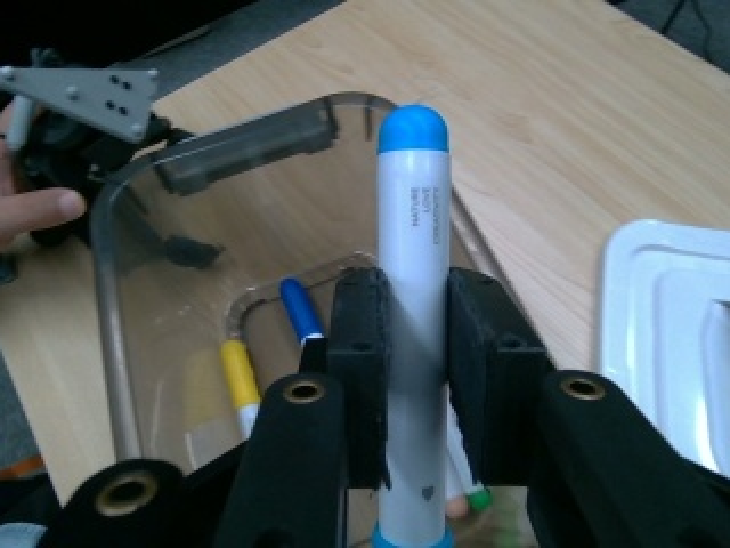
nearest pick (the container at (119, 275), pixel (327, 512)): pixel (327, 512)
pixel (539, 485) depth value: 7 cm
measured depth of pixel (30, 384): 34 cm
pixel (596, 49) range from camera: 44 cm
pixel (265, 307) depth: 35 cm
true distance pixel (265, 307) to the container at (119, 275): 13 cm
